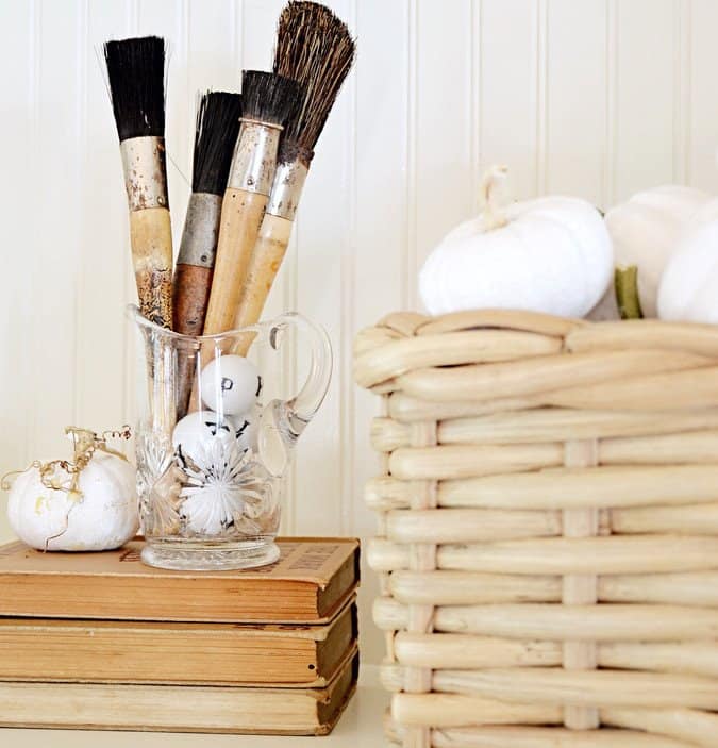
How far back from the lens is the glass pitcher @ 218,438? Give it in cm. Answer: around 86.5 cm
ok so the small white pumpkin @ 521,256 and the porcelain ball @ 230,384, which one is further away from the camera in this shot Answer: the porcelain ball
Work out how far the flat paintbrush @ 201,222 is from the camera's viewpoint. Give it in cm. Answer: around 91.3 cm
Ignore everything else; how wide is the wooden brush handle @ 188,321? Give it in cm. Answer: around 1.7 cm
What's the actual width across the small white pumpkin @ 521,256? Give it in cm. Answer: around 8.4 cm
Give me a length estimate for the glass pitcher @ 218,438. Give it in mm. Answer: around 136 mm
